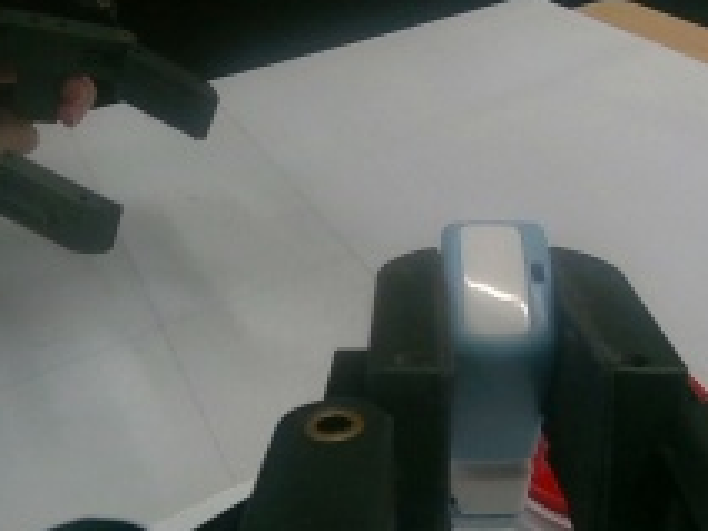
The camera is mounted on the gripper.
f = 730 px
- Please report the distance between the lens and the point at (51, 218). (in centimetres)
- Estimated at 24.2 centimetres.
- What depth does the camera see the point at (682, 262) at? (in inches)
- Looks like 12.3 inches.
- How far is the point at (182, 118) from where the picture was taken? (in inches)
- 12.1 inches from the camera.
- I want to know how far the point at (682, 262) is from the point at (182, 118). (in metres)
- approx 0.225 metres
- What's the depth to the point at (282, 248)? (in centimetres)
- I'd estimate 35.9 centimetres.
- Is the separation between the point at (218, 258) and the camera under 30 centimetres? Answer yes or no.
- no
